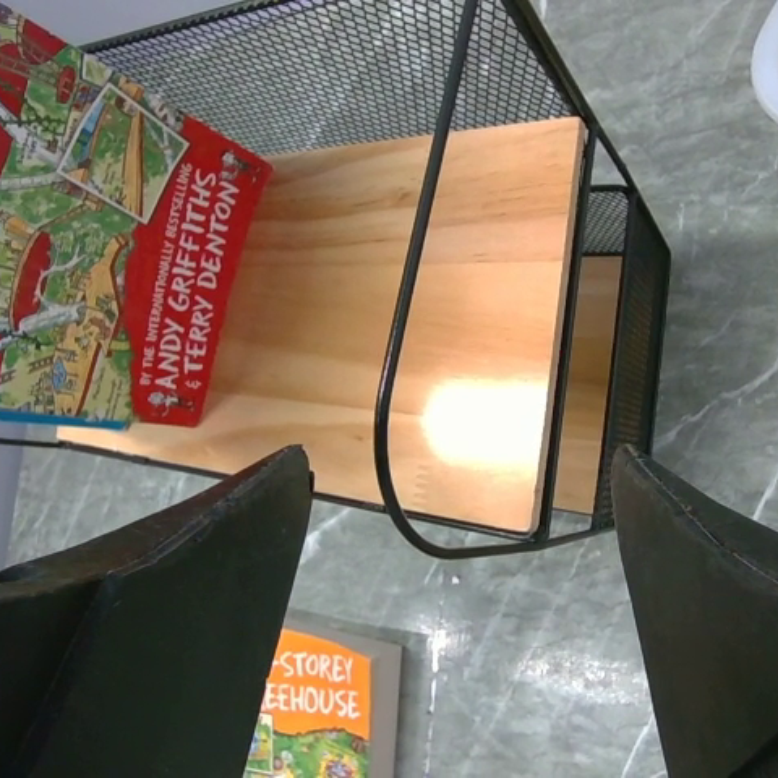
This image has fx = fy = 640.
Figure out whether the wooden board near column 323, row 266 lies left or right of the hand.
left
How far is it, along the gripper's heading, from the fingertips to the wooden board near column 323, row 266 (metres)? No need to be exact. Leave out the unit.
0.13
